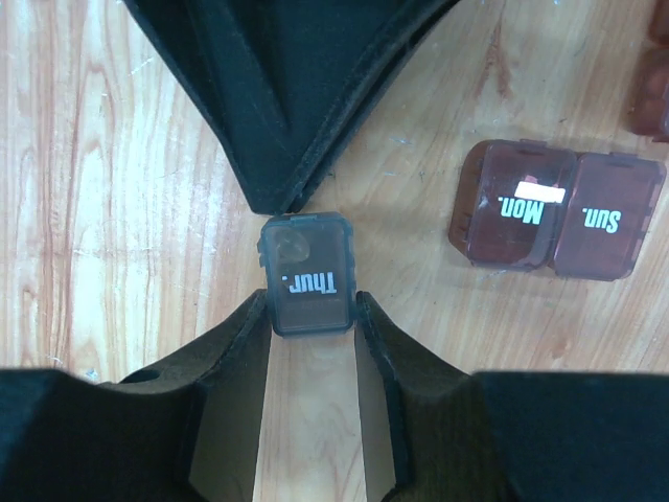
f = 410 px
Which of pixel (425, 429) or pixel (530, 243) is the shorter distance from the camera?
=> Pixel (425, 429).
What's the depth of pixel (636, 334) in this frame?
=> 0.163 m.
Distance to pixel (47, 39) exceeds distance to pixel (370, 77) by how much?
=> 0.042 m.
Estimate how far pixel (421, 339) lies from pixel (530, 243) in the physical scene.
=> 0.057 m.
Could you tell me how far apart pixel (370, 77) and pixel (102, 269) really are?
=> 0.120 m.
How far into the scene is pixel (102, 269), counting from the camera?
=> 0.148 m.
